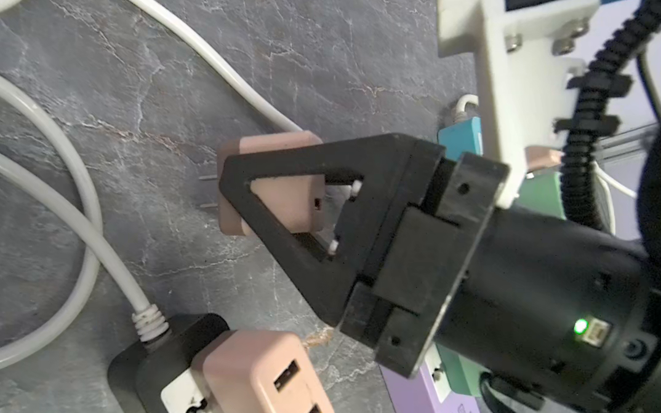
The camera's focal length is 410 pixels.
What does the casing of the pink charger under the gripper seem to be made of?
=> It looks like it's made of plastic.
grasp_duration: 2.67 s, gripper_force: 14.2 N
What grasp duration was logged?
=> The logged grasp duration was 2.67 s.
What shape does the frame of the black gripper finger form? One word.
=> Triangle
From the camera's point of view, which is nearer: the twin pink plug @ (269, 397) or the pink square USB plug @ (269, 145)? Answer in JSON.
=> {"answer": "twin pink plug"}
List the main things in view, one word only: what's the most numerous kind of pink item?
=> Chargers
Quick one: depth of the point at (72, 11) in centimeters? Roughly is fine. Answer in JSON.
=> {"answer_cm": 19}
